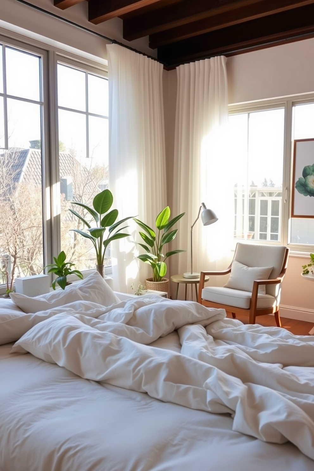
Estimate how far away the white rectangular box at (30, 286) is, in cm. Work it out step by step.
Edges: (14, 288), (50, 283)
Actual size ≈ 28.1 cm
Apparent size = √((50 − 14)² + (288 − 283)²) = 36 px
Focal length ≈ 420 px
Distance from the camera = focal length × actual size / apparent size = 420 × 28.1 / 36 = 327.8 cm
